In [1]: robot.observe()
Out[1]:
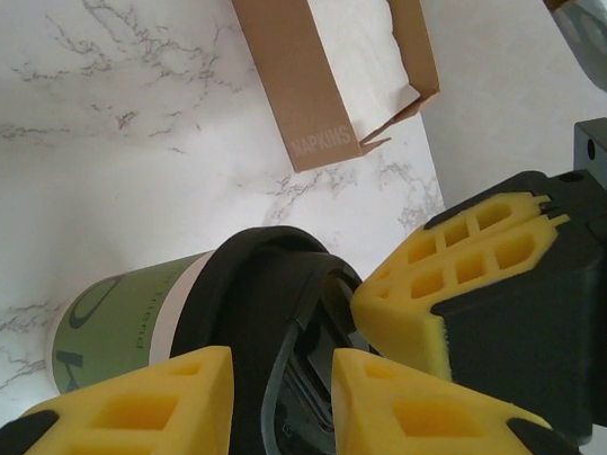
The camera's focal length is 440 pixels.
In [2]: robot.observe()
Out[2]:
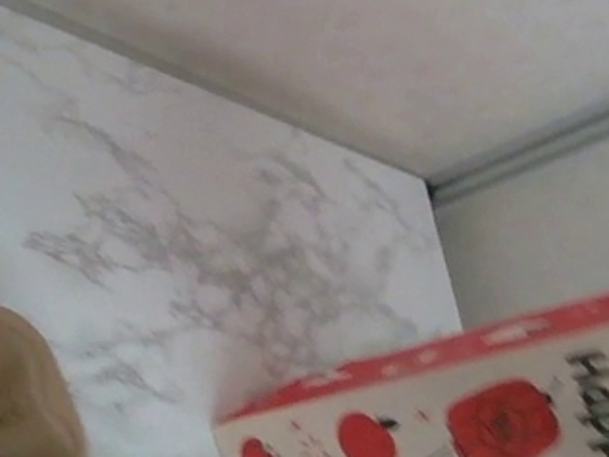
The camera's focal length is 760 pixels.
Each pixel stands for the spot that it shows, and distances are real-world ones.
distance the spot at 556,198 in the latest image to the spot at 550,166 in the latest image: 3.8 cm
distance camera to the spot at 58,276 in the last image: 45.7 cm
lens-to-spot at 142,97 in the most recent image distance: 57.1 cm
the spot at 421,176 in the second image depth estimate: 95.8 cm
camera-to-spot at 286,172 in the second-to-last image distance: 33.0 cm
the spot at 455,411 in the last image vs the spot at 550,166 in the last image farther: the spot at 550,166 in the last image
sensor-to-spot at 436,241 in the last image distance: 89.7 cm
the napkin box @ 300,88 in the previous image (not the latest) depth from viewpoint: 30.2 cm
